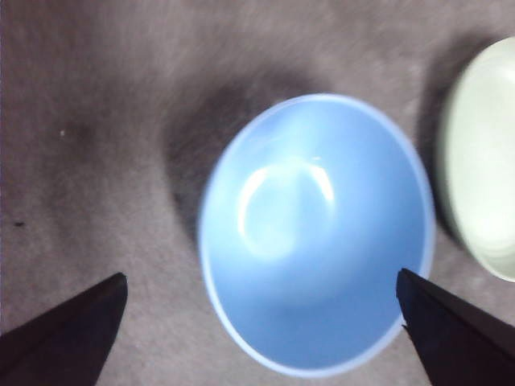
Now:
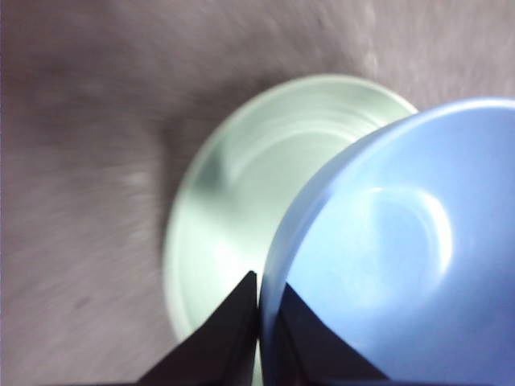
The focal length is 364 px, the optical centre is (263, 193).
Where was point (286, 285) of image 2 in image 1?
on the gripper
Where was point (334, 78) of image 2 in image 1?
out of view
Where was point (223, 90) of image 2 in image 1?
[470, 36]
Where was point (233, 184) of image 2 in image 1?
[467, 99]
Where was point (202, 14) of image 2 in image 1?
out of view
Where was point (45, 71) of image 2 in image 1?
out of view
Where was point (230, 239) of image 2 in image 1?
[460, 136]
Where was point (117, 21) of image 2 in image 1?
out of view
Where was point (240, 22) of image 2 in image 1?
out of view
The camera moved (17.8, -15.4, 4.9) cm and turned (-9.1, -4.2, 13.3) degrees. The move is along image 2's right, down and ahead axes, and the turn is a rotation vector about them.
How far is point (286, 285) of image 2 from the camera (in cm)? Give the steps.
Same point in image 1: it moves with the camera, so can't triangulate
Depth by eye: about 11.0 cm
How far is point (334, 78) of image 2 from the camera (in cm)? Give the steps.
Same point in image 1: out of view, so can't triangulate
Depth by eye: about 21.8 cm
